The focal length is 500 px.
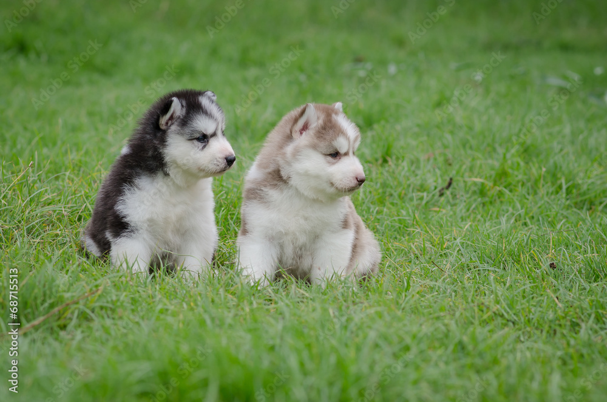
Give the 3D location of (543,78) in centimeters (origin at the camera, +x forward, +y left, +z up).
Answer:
(876, -420, 214)

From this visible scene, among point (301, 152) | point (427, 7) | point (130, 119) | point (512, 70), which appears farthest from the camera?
point (427, 7)

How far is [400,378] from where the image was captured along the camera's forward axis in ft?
7.98

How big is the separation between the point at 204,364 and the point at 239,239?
56.4 inches

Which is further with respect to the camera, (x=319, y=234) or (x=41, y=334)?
(x=319, y=234)

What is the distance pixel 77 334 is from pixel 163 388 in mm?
735

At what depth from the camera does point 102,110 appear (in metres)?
7.41

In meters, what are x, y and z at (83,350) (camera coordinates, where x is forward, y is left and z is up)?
(2.65, 1.17, -0.79)

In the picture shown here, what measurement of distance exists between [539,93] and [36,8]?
10.2 m

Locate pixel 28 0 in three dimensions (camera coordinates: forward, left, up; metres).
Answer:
(11.04, 6.08, 4.41)

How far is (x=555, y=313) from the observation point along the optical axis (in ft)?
10.4

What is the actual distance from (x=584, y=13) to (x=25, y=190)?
1540 cm

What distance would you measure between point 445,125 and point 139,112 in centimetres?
433

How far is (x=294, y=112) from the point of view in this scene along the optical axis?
3.84 m

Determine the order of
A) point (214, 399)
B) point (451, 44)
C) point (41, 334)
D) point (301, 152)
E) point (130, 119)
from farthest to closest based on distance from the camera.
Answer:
point (451, 44), point (130, 119), point (301, 152), point (41, 334), point (214, 399)

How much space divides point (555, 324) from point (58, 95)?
26.1 feet

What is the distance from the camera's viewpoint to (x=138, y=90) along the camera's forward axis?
835cm

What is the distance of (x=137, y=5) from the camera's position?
39.1 ft

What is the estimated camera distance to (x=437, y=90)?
7641 millimetres

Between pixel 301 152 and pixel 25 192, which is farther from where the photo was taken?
pixel 25 192

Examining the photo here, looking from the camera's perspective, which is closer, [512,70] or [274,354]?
[274,354]

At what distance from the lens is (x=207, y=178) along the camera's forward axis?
387 centimetres

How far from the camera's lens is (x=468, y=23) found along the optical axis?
13.4 m
